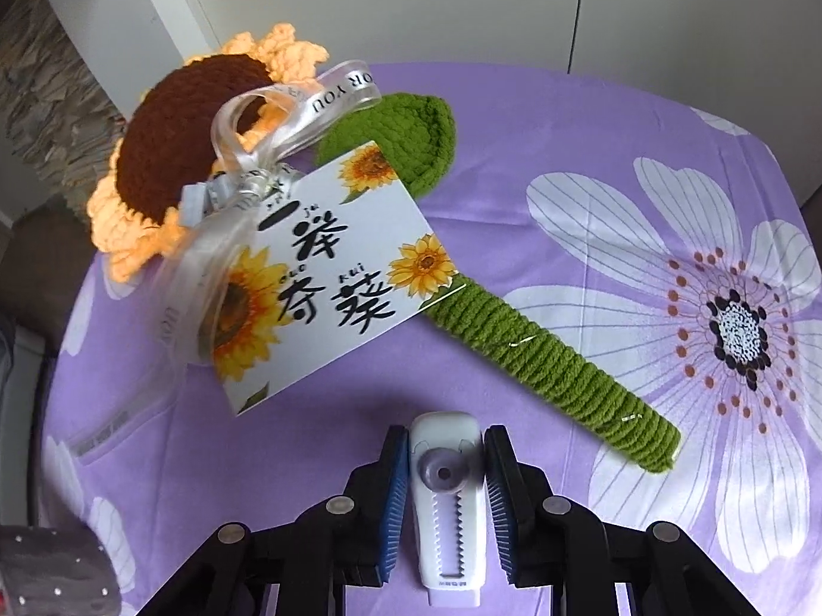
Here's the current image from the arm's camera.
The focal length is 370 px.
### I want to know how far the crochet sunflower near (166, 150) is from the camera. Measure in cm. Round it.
14 centimeters

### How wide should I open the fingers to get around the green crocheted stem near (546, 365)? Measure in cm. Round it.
2 centimeters

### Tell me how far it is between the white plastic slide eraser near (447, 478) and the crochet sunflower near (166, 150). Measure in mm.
219 millimeters

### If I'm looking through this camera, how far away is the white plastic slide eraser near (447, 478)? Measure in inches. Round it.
4 inches

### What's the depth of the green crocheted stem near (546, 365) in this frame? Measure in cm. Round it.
13 centimeters

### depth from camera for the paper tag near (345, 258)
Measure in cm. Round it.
14 centimeters

